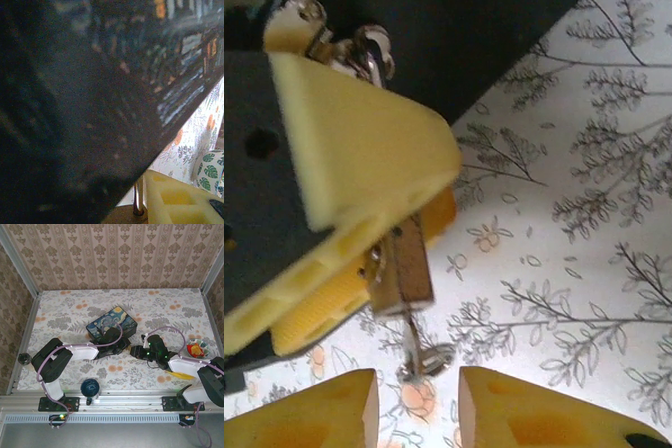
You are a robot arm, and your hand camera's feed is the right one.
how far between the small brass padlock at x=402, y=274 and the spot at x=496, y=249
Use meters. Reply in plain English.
In the real scene, the small brass padlock at x=402, y=274 and the spot at x=496, y=249 are separated by 0.072 meters, point to point.
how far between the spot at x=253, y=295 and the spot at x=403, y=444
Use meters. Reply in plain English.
In the real scene, the spot at x=253, y=295 and the spot at x=403, y=444 are separated by 0.135 meters, point to point.
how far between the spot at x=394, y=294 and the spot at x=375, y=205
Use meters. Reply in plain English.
In the real scene, the spot at x=394, y=294 and the spot at x=375, y=205 are separated by 0.024 meters, point to point.
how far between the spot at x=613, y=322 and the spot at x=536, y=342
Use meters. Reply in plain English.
In the real scene, the spot at x=613, y=322 and the spot at x=536, y=342 are separated by 0.026 meters, point to point.
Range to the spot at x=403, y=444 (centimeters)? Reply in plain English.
From the lens, the spot at x=403, y=444 is about 17.9 centimeters away.
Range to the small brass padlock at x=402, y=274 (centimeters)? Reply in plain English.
In camera coordinates, the small brass padlock at x=402, y=274 has a depth of 9.1 centimeters.
